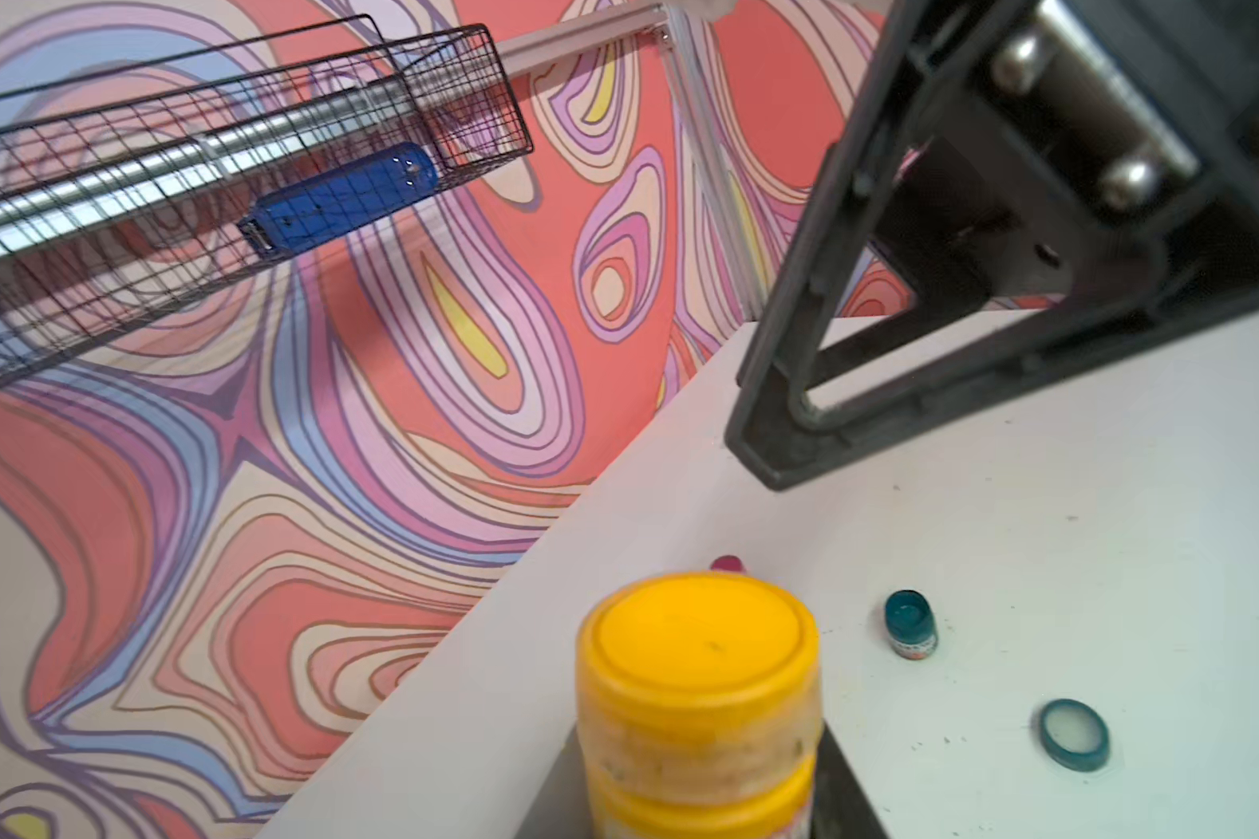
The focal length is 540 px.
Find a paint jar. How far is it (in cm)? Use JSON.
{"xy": [696, 651], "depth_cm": 6.7}
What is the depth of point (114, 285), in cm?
40.0
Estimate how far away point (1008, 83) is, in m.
0.07
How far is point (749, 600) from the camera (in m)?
0.08
